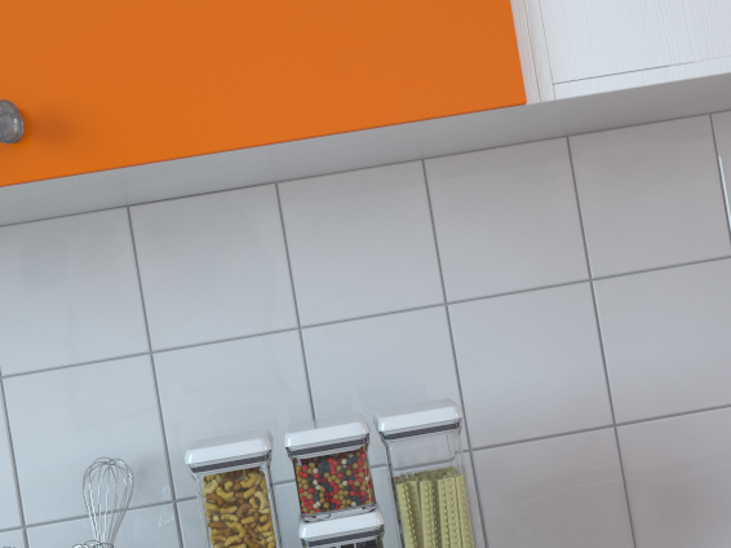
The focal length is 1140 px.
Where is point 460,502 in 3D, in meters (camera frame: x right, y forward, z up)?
(0.10, 1.23, -0.24)

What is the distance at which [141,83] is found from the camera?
1067 mm

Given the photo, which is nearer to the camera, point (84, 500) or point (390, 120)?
point (390, 120)

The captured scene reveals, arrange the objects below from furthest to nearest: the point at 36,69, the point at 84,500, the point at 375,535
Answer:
1. the point at 84,500
2. the point at 375,535
3. the point at 36,69

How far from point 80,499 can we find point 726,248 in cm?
87

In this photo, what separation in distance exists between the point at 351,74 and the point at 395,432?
0.39m

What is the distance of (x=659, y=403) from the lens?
146 centimetres

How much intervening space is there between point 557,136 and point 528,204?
93 mm

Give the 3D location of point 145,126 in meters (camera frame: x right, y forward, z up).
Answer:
(-0.21, 1.07, 0.14)

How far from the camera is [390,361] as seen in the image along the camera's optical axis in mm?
1436

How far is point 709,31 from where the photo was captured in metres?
1.11

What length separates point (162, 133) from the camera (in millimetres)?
1067

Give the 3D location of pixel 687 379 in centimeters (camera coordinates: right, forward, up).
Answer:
(41, 146, -13)

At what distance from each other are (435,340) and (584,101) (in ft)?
1.35

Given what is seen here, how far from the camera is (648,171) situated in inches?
57.5

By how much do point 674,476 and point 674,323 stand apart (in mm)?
193

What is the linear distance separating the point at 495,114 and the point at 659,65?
163 mm

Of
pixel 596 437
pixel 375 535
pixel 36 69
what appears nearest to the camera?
pixel 36 69

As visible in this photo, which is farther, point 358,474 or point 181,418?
point 181,418

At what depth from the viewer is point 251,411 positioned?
1.42 meters

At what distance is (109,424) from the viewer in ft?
4.64

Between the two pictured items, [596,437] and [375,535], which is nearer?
[375,535]

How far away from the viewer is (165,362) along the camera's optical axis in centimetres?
142
